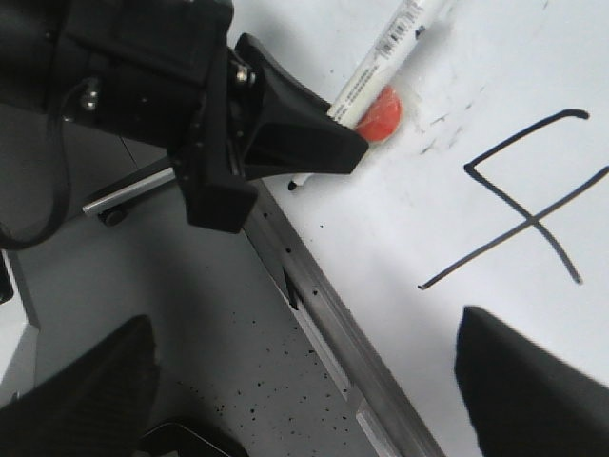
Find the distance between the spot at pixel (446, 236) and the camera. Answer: 231 millimeters
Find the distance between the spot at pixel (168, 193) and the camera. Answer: 1321 millimeters
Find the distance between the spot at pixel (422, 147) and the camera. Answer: 240 millimeters
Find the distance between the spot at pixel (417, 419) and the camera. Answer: 235 millimeters
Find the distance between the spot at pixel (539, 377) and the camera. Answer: 80 millimeters
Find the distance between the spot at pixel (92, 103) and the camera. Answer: 175 millimeters
